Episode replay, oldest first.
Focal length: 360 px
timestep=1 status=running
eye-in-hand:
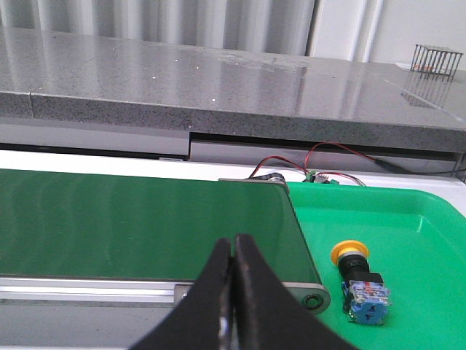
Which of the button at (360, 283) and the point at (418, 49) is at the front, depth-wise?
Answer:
Pretty sure it's the button at (360, 283).
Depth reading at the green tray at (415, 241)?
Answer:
17.3 in, roughly.
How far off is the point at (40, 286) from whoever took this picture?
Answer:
That's 9.8 in.
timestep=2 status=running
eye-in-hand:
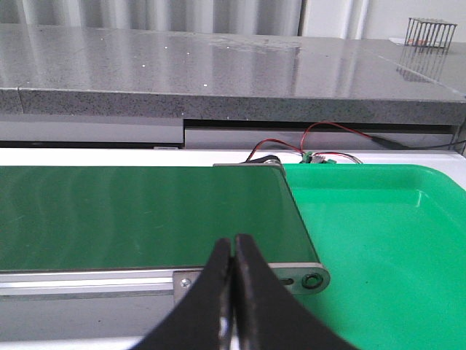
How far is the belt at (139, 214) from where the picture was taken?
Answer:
Somewhere near 12.2 in.
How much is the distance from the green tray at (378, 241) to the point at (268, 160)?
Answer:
roughly 5.8 in
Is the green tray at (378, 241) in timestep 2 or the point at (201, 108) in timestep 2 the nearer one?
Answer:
That would be the green tray at (378, 241) in timestep 2.
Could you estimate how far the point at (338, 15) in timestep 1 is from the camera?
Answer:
The depth is 41.5 in.
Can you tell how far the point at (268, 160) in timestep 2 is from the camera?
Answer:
It's 15.9 in away.
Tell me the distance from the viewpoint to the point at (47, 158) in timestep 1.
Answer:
That's 21.4 in.
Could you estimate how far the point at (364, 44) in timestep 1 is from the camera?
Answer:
It's about 43.1 in away.
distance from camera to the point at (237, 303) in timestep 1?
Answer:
It's 3.6 in away.
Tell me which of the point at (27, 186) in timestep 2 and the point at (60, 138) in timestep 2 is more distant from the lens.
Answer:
the point at (60, 138) in timestep 2
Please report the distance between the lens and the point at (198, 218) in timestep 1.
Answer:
I'd estimate 13.0 in.
